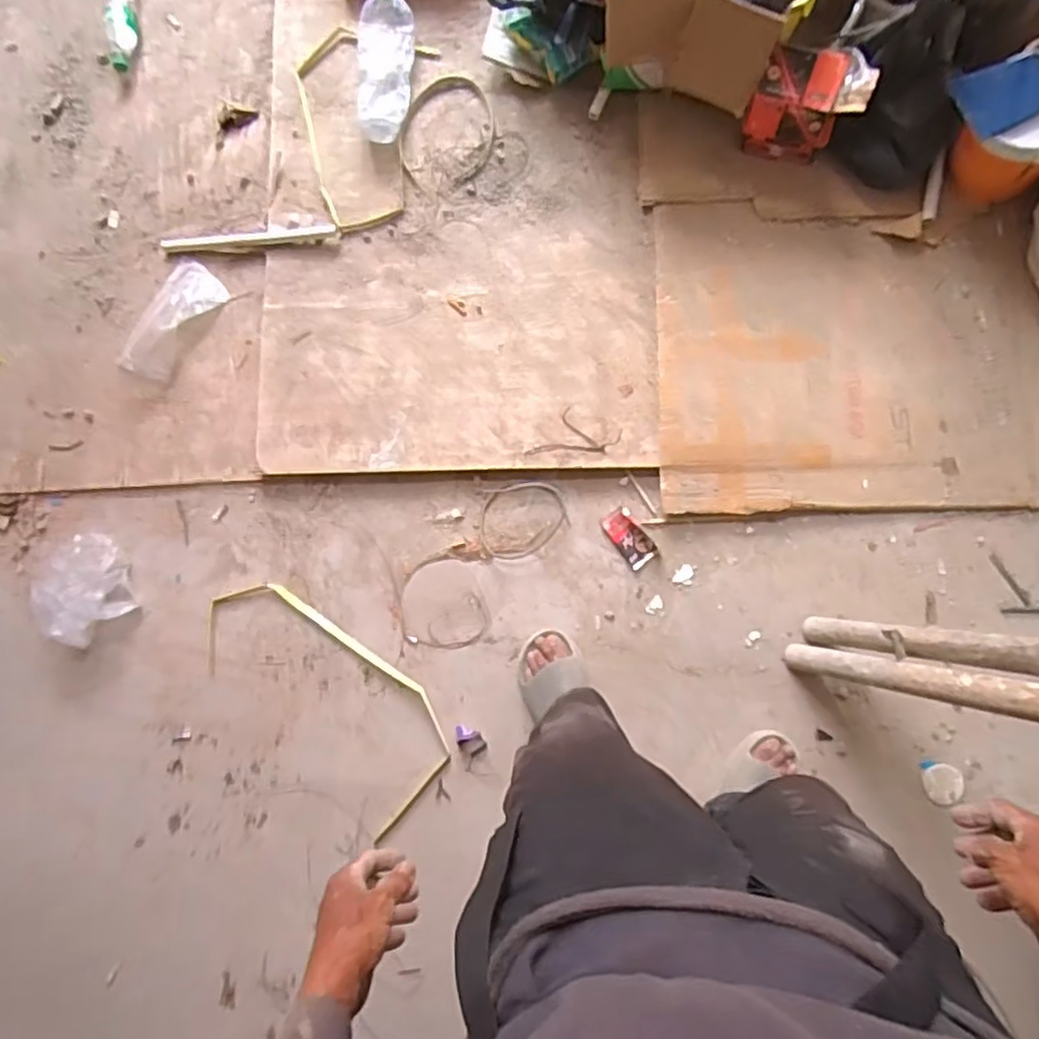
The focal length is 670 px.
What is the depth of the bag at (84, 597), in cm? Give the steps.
Endpoints: (37, 623), (124, 556)
True span ≈ 20.3 cm
Span in pixels = √((124 - 37)² + (623 - 556)²) = 110 px
Depth = focal length × true span / span in pixels = 670 × 20.3 / 110 = 123.6 cm
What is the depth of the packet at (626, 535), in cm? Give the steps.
Endpoints: (610, 513), (648, 563)
True span ≈ 11.2 cm
Span in pixels = √((648 - 610)² + (563 - 513)²) = 63 px
Depth = focal length × true span / span in pixels = 670 × 11.2 / 63 = 119.1 cm
